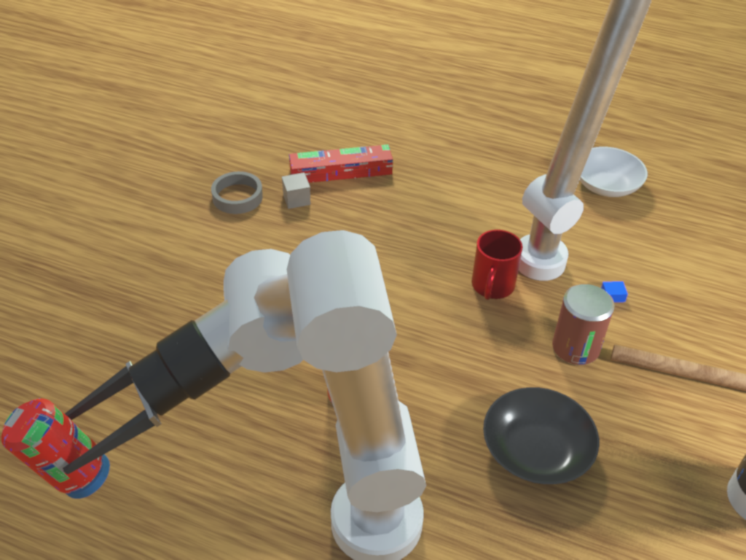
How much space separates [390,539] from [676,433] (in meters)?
0.458

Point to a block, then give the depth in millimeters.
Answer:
(296,190), 1540 millimeters

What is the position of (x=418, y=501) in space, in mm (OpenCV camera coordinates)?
(59, 287, 1114)

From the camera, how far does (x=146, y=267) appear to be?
145.1 cm

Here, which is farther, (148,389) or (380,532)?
(380,532)

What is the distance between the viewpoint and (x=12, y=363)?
4.278 ft

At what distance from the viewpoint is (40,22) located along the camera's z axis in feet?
6.591

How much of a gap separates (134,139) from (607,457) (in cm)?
107.8

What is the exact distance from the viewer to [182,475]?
3.852 feet

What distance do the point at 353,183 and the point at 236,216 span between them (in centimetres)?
23.2

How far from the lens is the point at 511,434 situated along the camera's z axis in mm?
1227

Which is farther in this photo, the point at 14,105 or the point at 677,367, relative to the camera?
the point at 14,105

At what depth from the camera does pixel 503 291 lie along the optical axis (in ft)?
4.611

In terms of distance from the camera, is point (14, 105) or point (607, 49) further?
point (14, 105)

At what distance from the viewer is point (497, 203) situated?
1585 millimetres

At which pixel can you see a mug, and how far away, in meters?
[496, 271], 1.371 meters

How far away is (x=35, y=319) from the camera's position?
4.482 feet

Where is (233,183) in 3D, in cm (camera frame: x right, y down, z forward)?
(-26.1, -18.0, 160.6)

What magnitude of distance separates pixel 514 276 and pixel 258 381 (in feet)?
1.457
